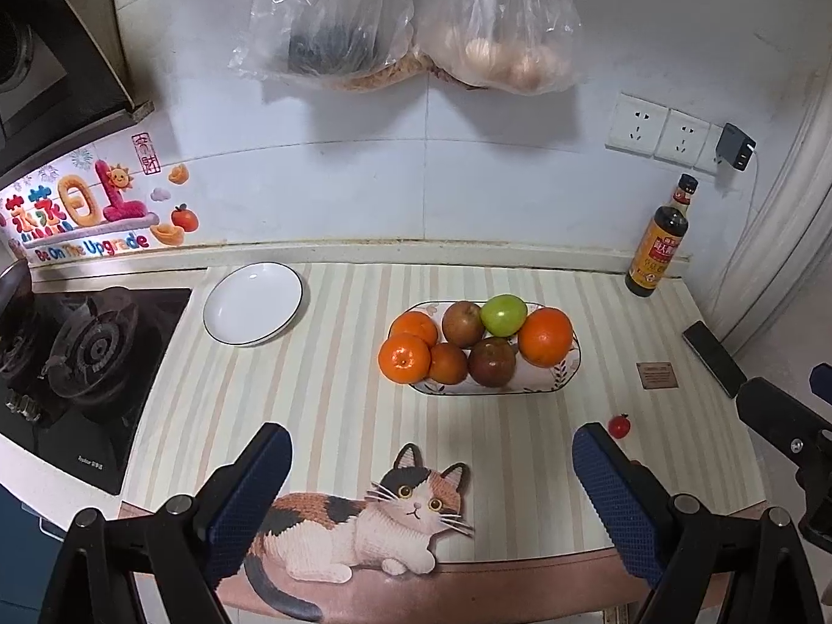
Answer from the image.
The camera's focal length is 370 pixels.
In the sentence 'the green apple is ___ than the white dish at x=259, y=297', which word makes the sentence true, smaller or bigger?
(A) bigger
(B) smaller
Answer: B
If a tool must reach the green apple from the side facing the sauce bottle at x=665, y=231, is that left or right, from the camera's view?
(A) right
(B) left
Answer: A
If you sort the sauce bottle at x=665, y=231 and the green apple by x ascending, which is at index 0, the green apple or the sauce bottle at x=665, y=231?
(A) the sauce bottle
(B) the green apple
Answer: B
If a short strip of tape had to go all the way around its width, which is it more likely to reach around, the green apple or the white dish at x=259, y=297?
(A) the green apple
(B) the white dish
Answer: A
